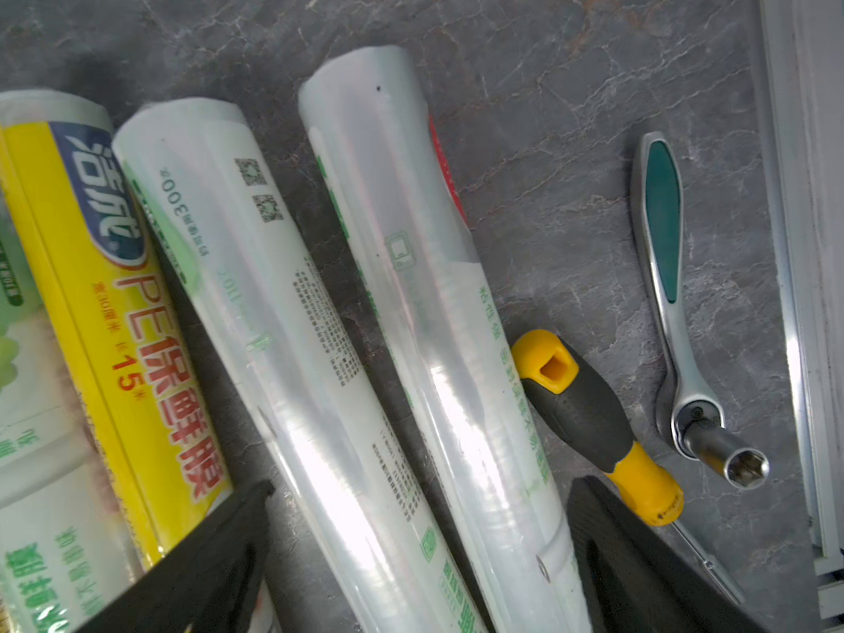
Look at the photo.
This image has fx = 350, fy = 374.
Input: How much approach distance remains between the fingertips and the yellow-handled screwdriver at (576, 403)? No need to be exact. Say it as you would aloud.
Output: Six centimetres.
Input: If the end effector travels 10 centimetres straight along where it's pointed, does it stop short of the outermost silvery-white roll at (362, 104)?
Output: No.
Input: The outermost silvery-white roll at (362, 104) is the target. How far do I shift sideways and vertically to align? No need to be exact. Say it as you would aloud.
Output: Two centimetres left, then nine centimetres up.
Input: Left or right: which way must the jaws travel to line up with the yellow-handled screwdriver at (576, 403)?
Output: Right.
